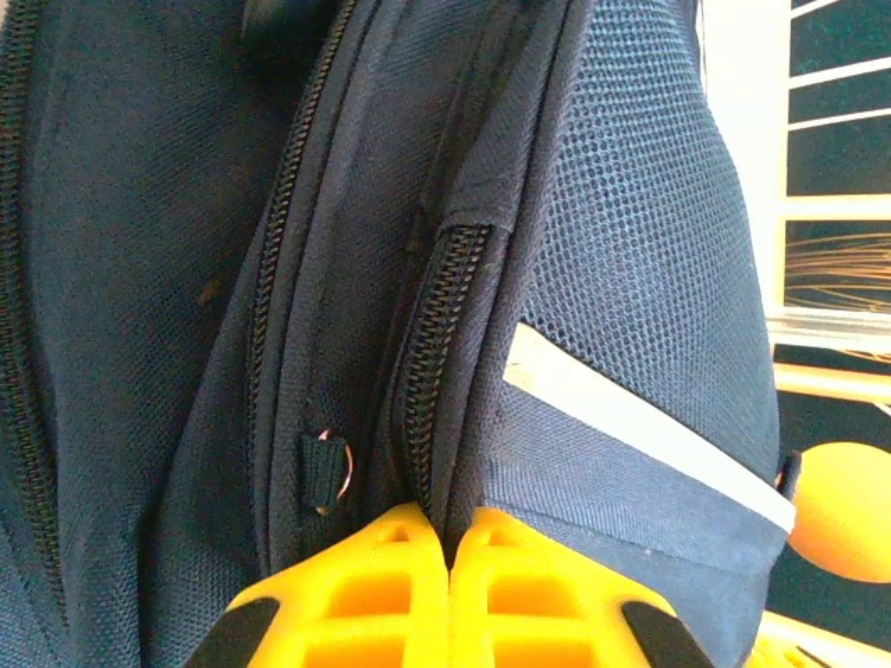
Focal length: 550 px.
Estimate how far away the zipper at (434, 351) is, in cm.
8.7
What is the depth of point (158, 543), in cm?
10.8
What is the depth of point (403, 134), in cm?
9.5
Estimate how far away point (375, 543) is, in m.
0.077
